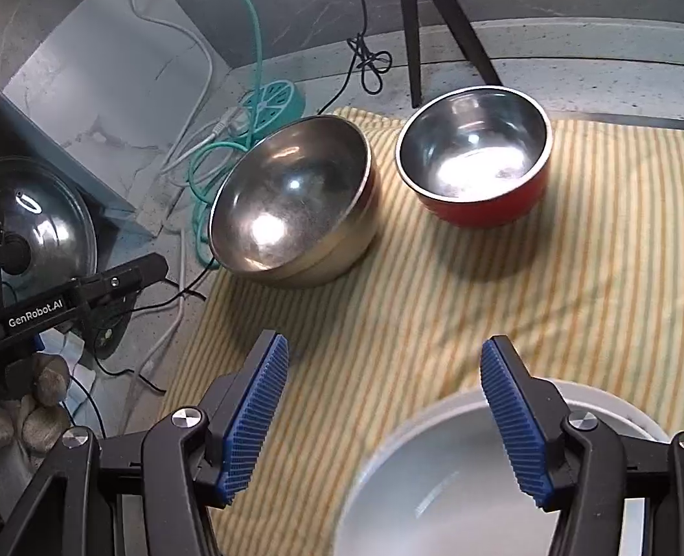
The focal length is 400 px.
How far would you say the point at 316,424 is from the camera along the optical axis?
0.272 meters

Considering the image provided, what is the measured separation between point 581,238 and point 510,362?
0.183 meters

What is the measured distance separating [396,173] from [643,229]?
20.7cm

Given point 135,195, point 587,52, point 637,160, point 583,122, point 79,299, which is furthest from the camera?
point 135,195

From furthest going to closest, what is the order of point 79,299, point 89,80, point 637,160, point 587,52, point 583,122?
point 89,80, point 587,52, point 583,122, point 637,160, point 79,299

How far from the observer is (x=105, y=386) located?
0.464m

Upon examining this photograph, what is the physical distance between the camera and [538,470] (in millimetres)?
68

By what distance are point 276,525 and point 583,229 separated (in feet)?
0.991

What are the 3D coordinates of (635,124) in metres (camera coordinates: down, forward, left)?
(-0.134, 0.270, -0.263)

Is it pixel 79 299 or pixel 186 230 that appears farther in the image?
pixel 186 230

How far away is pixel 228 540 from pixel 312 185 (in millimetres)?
303

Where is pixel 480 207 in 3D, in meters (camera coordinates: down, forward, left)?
(-0.042, 0.226, -0.083)

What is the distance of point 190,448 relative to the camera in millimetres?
75

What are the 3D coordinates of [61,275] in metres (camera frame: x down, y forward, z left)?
(0.008, 0.532, 0.457)

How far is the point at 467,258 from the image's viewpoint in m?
0.266

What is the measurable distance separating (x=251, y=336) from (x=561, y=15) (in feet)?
1.457

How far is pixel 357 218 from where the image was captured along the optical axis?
253mm

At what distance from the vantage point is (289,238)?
322 millimetres

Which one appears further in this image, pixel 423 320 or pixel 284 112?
pixel 284 112

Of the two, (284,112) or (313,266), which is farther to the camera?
(284,112)

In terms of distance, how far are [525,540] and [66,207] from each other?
2.364 feet

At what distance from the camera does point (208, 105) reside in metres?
0.581

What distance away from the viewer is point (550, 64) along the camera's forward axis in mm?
348
